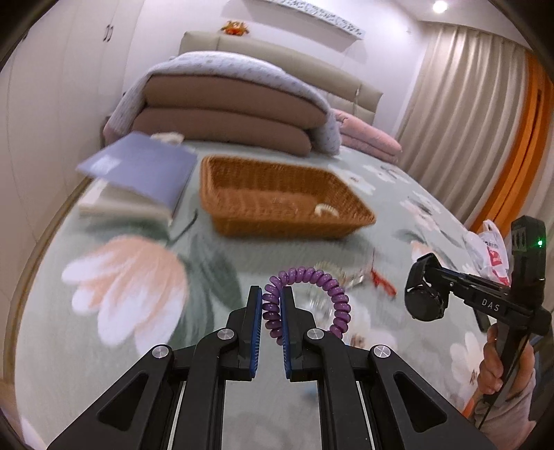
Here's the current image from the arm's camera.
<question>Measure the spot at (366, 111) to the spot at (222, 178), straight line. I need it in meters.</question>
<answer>About 2.02 metres.</answer>
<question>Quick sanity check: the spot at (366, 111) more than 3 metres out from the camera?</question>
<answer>Nope.</answer>
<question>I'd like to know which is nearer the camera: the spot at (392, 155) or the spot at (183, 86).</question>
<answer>It looks like the spot at (183, 86) is nearer.</answer>
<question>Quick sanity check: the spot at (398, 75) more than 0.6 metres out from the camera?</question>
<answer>Yep.</answer>
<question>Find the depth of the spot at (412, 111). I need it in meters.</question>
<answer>About 1.69 metres from the camera.</answer>
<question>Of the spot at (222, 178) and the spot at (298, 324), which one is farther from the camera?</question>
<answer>the spot at (222, 178)</answer>
